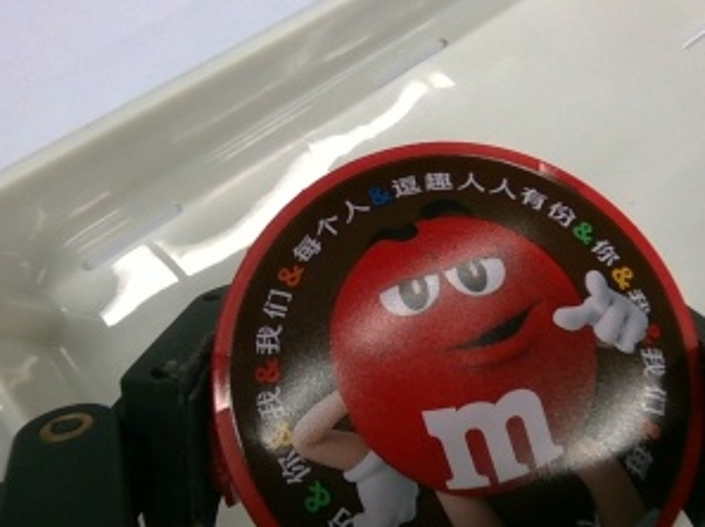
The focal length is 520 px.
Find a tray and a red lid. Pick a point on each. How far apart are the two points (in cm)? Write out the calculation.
Tray: pixel (703, 103), depth ≈ 20.6 cm
Red lid: pixel (456, 371), depth ≈ 7.1 cm
Offset in the image plane ≈ 14.5 cm
Depth offset = 20.6 - 7.1 = 13.5 cm
Straight-line distance = √(offset in the image plane² + depth offset²) = √(14.5² + 13.5²) = 19.8 cm
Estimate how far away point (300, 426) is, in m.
0.068
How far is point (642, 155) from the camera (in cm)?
19.8
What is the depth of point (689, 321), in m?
0.075
